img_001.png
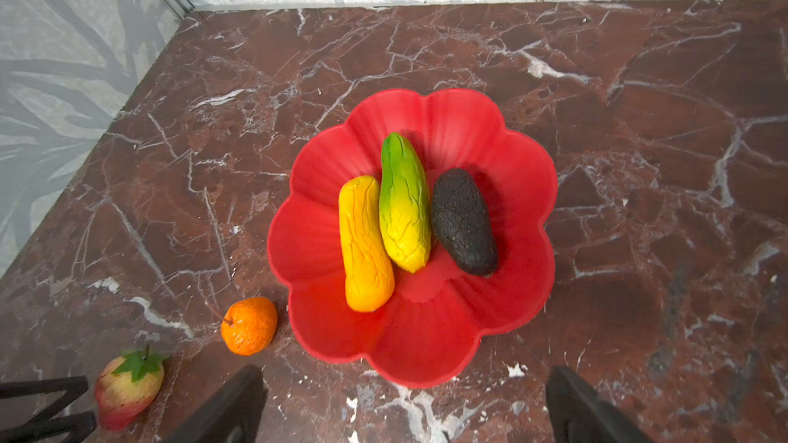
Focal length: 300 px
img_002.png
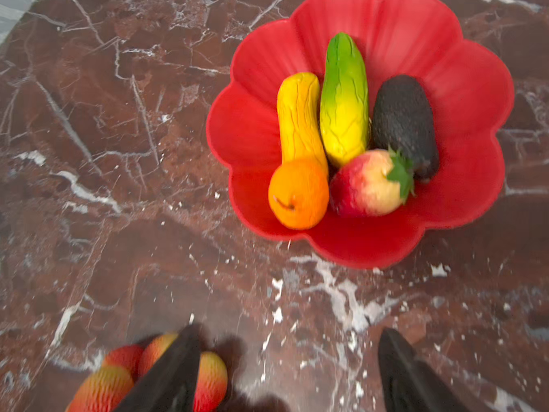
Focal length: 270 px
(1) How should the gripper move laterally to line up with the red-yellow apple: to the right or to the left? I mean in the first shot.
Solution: Left.
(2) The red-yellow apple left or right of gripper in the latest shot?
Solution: Right.
